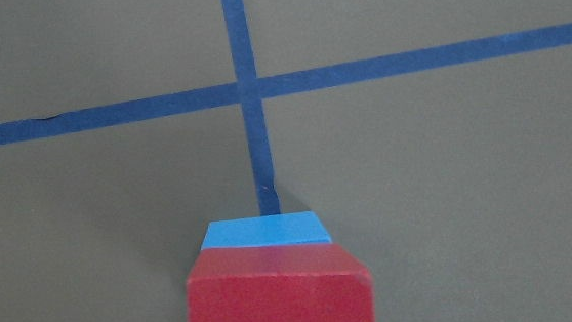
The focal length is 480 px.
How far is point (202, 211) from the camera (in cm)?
22.8
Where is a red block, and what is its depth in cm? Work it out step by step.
Pixel: (279, 304)
Edge pixels: (189, 304), (372, 304)
Size in pixels = 372 - 189 = 183 px
Physical size: about 4.9 cm
Distance from the camera = focal length * physical size / size in pixels = 480 * 4.9 / 183 = 12.9 cm
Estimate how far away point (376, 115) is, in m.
0.227
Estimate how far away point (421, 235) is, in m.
0.229
